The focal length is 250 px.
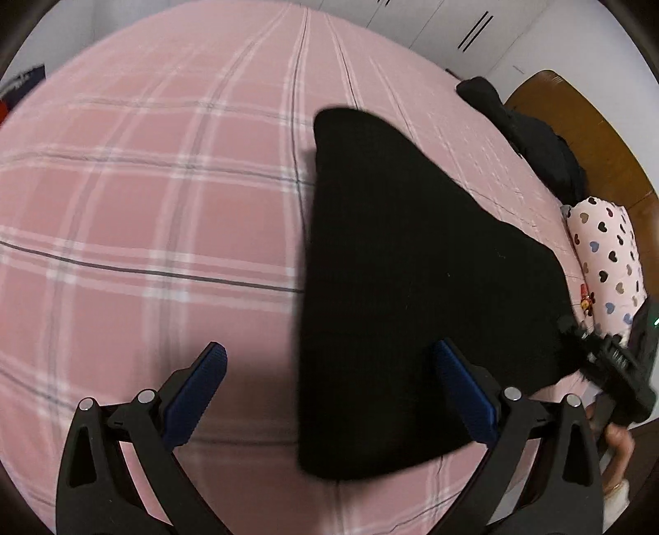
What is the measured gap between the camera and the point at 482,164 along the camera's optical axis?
0.369 m

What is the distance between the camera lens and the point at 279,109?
20.8cm

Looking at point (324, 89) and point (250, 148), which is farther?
point (324, 89)

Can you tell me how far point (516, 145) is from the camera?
2.049ft

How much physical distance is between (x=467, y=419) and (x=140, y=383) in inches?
5.70

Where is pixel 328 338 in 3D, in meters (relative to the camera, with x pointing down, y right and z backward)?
(0.036, 0.000, -0.127)

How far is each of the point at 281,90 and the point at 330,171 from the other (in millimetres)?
146

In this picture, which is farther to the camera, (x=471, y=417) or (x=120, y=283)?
(x=120, y=283)

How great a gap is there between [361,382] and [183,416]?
0.277ft

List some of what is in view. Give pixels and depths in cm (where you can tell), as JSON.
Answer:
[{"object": "black pants", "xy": [404, 296], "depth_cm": 14.6}, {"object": "small red toy", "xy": [587, 300]}, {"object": "heart-print pillow", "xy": [606, 263]}, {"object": "wooden headboard", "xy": [584, 123]}, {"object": "pink plaid bed", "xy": [144, 185], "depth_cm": 13.0}]

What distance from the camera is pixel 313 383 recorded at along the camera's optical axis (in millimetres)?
119

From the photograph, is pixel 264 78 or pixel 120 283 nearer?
pixel 120 283

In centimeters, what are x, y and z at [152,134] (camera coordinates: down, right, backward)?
(-10.6, -13.9, -14.4)

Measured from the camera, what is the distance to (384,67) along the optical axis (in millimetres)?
415

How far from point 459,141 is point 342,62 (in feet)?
0.808

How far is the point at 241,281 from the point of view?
13.4 centimetres

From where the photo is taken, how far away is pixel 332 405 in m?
0.113

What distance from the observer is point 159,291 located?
0.370 feet
